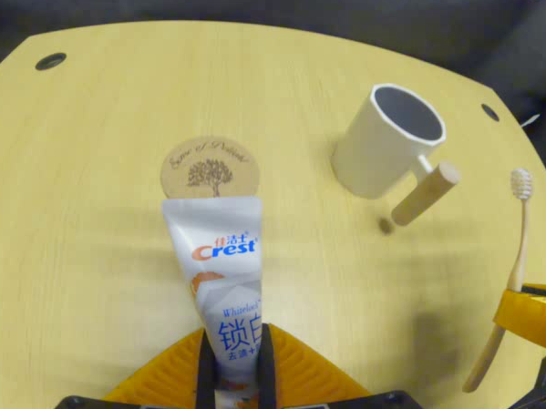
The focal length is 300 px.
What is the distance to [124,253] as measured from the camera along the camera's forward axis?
0.722 ft

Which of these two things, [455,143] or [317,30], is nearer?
[455,143]

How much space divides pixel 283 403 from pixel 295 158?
0.905ft

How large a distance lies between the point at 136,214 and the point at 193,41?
396 mm

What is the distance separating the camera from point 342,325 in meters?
0.233

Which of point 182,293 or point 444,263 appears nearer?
point 182,293

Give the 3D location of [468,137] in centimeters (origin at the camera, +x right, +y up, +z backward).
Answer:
(36.5, 13.5, -43.5)

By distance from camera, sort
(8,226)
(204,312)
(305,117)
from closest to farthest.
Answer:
(204,312) < (8,226) < (305,117)

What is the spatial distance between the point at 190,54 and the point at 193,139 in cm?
23.4

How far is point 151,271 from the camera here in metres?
0.218

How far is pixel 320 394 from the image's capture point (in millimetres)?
81

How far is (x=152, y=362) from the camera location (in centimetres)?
9.7

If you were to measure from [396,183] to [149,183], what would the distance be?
0.246 metres

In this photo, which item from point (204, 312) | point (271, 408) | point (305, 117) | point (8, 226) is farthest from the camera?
point (305, 117)

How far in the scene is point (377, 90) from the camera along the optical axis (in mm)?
247

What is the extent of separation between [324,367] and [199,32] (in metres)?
0.598

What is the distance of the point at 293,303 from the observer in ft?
0.767

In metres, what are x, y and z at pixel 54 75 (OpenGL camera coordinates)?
(-0.353, 0.246, -0.336)

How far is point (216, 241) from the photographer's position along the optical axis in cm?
9.8

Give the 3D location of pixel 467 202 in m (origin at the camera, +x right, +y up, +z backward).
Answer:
(0.272, 0.002, -0.341)

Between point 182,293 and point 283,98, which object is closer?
point 182,293

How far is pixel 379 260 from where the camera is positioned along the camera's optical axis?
0.895ft

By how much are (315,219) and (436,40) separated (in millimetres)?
748
